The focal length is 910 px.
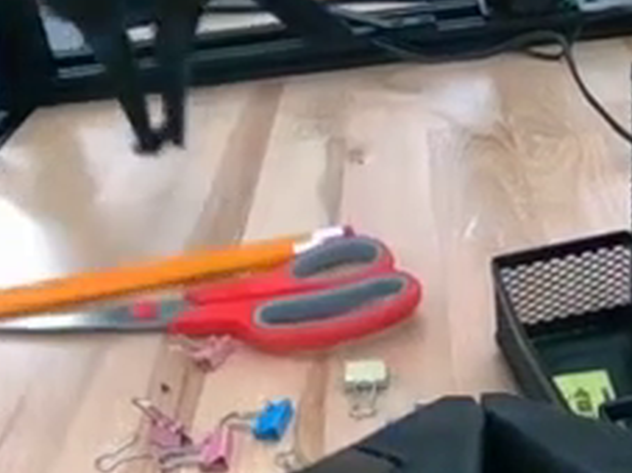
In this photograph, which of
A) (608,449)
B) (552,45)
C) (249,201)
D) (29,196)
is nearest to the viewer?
(608,449)

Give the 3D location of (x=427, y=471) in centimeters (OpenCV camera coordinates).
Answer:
(0.9, 1.9, 7.0)

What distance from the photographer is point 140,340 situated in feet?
1.224

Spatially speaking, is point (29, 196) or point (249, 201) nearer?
point (249, 201)

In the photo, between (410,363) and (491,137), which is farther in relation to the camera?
(491,137)

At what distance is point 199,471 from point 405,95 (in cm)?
33.5

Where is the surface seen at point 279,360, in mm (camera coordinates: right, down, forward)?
(-13, 48, 345)

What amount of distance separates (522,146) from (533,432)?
41.7 centimetres

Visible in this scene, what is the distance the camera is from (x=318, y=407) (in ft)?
1.037

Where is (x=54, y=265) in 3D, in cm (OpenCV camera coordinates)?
(-12.5, 1.4, 44.2)

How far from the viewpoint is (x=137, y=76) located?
0.415 m

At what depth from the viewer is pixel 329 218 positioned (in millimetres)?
442

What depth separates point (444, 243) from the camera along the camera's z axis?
40.3cm

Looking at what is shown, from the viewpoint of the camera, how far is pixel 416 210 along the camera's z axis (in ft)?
1.433

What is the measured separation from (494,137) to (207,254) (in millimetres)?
179

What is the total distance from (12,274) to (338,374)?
0.193m

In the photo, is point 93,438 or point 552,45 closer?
point 93,438

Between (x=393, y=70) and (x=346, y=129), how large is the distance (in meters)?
0.098

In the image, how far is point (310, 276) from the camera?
0.385 meters

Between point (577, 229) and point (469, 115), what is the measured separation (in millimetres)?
151

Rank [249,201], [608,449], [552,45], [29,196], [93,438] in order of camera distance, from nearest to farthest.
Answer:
[608,449] → [93,438] → [249,201] → [29,196] → [552,45]

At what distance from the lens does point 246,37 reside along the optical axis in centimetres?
67.2

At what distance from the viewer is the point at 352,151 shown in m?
0.510
